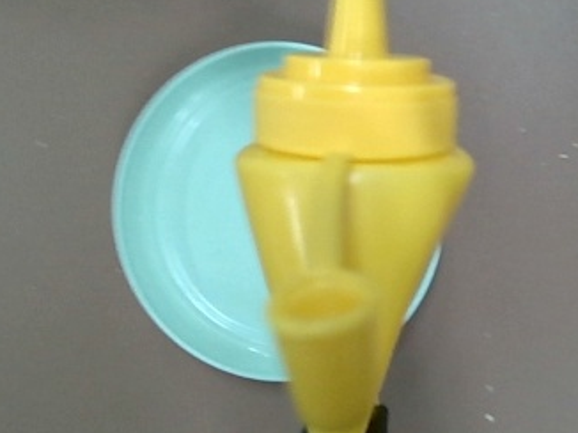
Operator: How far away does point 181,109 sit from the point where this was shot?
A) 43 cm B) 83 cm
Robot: A) 43 cm
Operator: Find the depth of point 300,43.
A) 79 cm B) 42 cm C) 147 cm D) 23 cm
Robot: B) 42 cm
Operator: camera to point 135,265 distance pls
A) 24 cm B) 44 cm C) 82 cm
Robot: B) 44 cm
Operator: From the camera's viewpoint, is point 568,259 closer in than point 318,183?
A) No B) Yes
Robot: A) No
